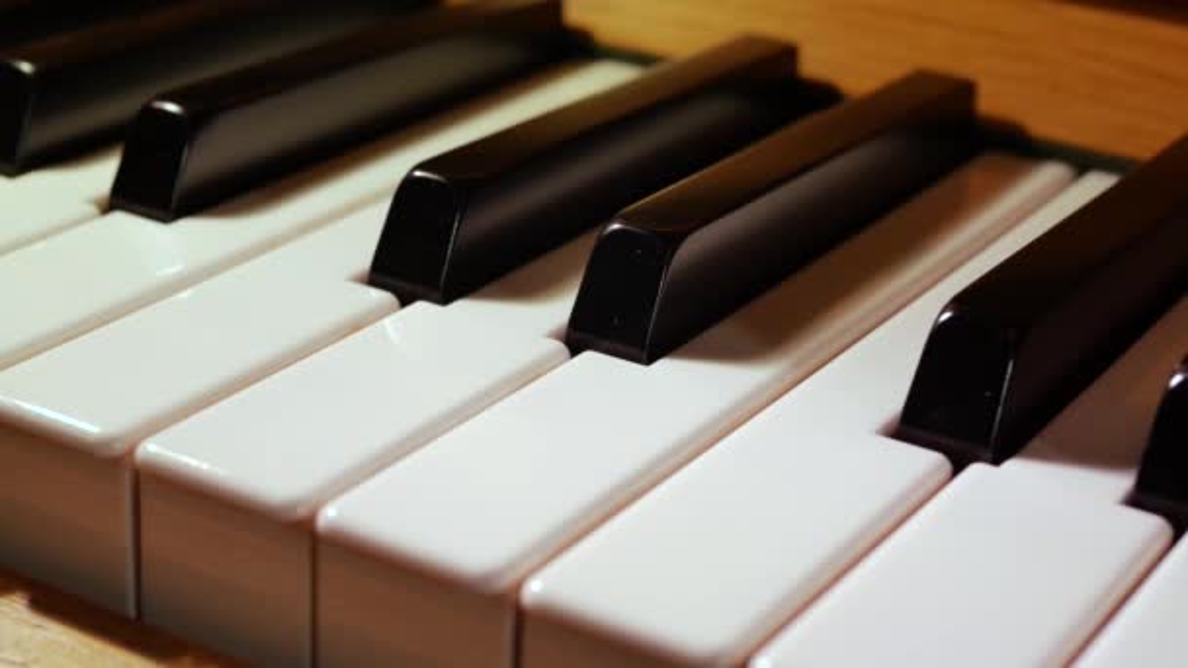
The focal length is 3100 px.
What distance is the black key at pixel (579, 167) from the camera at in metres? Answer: 0.346
